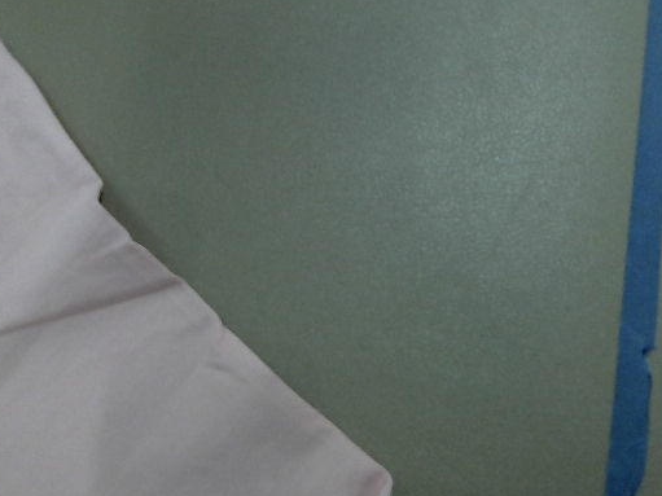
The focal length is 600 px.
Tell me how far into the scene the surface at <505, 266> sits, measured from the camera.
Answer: 17.3 centimeters.
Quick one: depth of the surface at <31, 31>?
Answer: 19.8 centimeters.
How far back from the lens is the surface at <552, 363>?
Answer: 16.5 centimeters.
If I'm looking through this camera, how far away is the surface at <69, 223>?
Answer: 17.6 centimeters.
